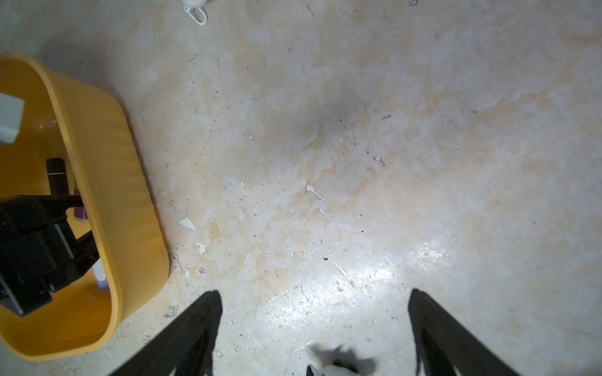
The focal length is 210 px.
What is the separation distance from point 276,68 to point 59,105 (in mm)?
176

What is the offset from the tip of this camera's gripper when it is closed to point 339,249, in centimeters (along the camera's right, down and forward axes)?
(3.2, 0.6, 10.2)

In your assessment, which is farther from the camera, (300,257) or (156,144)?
(156,144)

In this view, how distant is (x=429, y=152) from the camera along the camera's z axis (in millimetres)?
175

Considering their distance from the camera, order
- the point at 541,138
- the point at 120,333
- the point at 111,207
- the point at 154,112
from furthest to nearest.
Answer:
the point at 120,333 → the point at 154,112 → the point at 111,207 → the point at 541,138

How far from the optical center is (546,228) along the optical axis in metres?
0.163

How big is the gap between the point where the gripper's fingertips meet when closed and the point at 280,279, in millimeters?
125

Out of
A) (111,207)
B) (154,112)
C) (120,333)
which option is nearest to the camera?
(111,207)

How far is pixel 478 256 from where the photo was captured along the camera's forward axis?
0.571 ft

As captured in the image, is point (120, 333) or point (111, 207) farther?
point (120, 333)

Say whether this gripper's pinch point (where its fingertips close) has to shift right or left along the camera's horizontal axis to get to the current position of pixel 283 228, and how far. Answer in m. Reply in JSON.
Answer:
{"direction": "left", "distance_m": 0.021}

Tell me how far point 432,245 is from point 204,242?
0.222m

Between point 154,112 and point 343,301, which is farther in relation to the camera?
point 154,112

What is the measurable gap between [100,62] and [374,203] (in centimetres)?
32.7

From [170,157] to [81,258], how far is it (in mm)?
107

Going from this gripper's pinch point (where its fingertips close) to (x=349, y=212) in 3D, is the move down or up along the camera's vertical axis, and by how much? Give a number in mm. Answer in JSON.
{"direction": "up", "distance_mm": 27}

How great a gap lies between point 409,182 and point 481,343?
13.0cm

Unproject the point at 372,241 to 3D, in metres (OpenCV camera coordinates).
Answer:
(0.062, 0.047, 0.191)

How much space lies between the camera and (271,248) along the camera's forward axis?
0.211m

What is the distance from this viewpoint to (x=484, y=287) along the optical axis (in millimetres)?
175

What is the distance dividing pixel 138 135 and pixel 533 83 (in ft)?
1.194

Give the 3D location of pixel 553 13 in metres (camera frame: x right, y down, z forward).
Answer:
(0.180, -0.116, 0.152)

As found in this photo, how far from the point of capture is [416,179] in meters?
0.179

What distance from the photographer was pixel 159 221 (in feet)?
0.776

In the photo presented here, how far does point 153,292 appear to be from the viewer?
0.700 ft

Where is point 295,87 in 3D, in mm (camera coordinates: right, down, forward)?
(-9, -83, 193)

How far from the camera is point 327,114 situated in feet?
0.622
